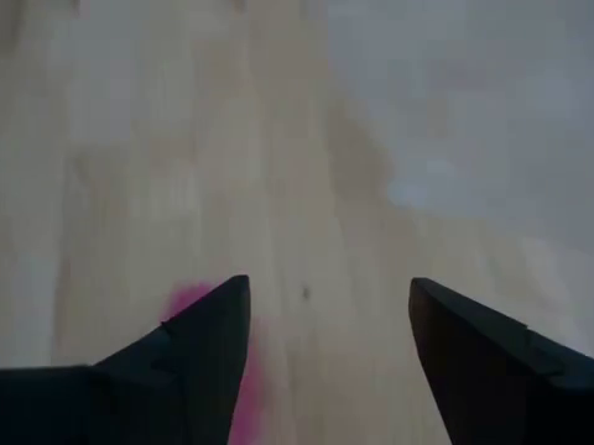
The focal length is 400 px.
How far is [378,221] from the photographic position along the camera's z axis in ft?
0.827

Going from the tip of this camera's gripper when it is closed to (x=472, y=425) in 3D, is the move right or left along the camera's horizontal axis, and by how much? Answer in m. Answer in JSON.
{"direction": "right", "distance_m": 0.024}

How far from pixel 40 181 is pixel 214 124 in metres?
0.116

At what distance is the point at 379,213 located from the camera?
10.01 inches

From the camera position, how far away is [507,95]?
29.6 cm

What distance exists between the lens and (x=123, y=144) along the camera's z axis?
10.38 inches

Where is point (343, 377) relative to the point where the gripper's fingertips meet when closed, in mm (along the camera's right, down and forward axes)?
(16, 65, 108)

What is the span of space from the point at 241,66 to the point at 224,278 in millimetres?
159

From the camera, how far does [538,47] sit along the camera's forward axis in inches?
12.45

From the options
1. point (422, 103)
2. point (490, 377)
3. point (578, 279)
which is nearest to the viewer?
point (490, 377)

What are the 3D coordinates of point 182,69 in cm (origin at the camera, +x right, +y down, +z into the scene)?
(-8.3, -11.1, 28.9)

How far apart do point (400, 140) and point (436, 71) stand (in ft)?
0.234

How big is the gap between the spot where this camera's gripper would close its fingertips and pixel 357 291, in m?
0.130

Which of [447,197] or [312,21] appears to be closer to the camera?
[447,197]

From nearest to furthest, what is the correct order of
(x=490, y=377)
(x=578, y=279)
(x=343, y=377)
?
(x=490, y=377) < (x=343, y=377) < (x=578, y=279)

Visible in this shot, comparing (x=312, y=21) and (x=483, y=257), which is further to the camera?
(x=312, y=21)

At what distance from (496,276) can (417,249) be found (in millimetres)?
50

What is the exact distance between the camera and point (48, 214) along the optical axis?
0.242 metres

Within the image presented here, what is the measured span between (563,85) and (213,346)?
0.341 m

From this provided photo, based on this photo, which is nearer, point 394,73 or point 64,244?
point 64,244

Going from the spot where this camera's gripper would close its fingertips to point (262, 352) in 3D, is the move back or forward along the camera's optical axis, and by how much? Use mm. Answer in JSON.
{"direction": "forward", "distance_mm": 110}

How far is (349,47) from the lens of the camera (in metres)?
0.305

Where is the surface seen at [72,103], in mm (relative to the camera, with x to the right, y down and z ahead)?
(-155, -83, 274)

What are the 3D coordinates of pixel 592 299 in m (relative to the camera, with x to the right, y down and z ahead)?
(0.178, 0.047, 0.241)

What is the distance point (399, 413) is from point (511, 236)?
13.0 cm

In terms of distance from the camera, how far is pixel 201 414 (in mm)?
67

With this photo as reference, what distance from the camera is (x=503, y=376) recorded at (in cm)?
6.6
